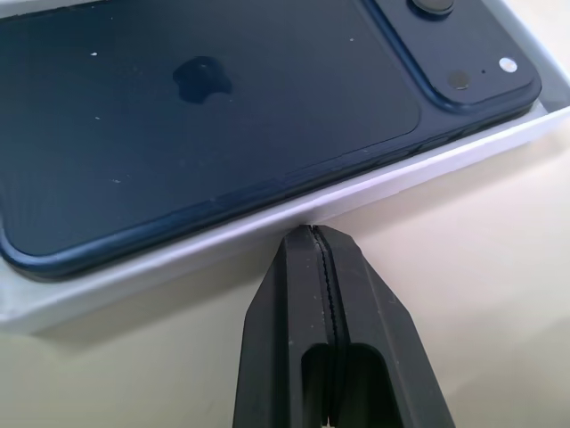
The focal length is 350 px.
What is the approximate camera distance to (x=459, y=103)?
0.099 meters

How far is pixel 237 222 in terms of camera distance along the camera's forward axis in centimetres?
8.4

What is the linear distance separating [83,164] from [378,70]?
8.3 cm

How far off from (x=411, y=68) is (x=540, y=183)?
0.066 metres

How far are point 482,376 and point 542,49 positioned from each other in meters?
0.108

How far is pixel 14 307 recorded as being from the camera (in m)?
0.075

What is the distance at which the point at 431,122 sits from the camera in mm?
96

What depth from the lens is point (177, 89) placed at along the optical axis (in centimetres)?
9.2

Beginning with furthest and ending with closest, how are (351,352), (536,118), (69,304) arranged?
(536,118) → (69,304) → (351,352)

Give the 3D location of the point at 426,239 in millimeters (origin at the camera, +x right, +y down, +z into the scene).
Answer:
(46, 8, 111)

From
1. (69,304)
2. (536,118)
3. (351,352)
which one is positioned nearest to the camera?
(351,352)

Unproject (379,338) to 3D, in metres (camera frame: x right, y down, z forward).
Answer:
(0.016, 0.020, 0.057)

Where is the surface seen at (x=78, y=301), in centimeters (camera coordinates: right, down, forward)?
(-4.7, 2.0, 8.0)

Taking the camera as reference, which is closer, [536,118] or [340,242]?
[340,242]

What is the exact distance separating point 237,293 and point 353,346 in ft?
0.143

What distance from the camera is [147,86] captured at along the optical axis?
0.092 m

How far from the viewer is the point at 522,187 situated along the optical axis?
12.2cm

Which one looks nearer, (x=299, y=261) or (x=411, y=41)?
(x=299, y=261)

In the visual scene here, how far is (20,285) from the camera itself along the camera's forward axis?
0.076 meters

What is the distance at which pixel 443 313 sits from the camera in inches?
4.04

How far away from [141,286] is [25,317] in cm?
2.5

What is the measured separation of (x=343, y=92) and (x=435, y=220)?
0.052 m
